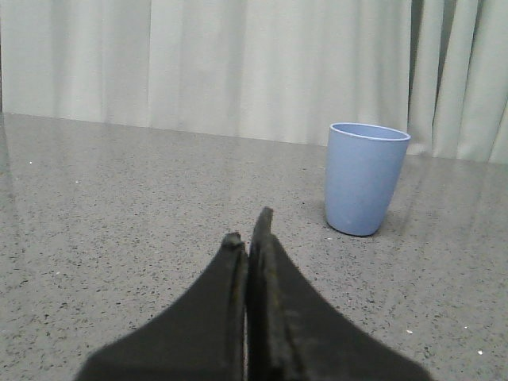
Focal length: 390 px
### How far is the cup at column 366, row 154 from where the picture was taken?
Approximately 36.4 cm.

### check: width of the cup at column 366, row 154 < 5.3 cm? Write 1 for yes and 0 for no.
0

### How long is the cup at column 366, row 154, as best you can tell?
Somewhere around 12.2 cm.

